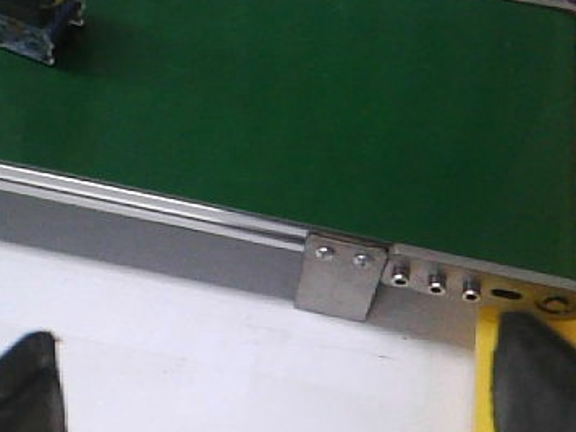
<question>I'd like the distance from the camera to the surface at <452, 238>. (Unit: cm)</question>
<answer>Roughly 31.7 cm</answer>
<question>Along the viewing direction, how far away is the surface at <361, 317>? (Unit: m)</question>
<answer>Roughly 0.369 m</answer>
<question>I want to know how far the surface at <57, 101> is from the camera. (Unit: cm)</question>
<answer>Roughly 34.1 cm</answer>
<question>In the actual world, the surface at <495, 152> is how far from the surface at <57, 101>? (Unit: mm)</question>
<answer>Roughly 190 mm</answer>
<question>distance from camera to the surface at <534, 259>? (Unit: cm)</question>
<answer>Roughly 31.4 cm</answer>
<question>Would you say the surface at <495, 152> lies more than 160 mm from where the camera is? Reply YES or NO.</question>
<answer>YES</answer>
